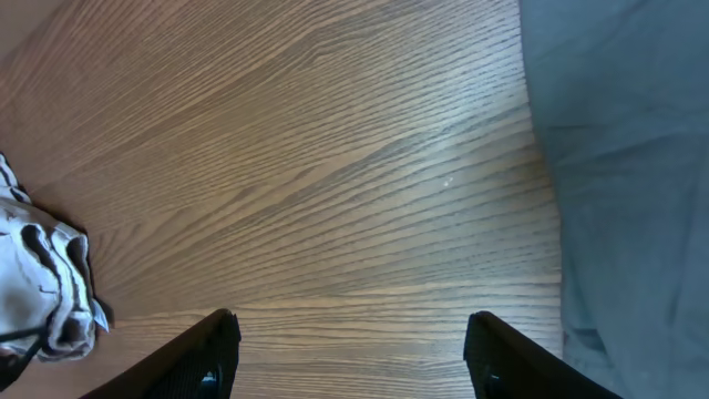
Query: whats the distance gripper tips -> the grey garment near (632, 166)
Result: Around 8.0 in.
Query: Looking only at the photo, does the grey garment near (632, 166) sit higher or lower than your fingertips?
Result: Higher.
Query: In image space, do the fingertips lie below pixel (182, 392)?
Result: No.
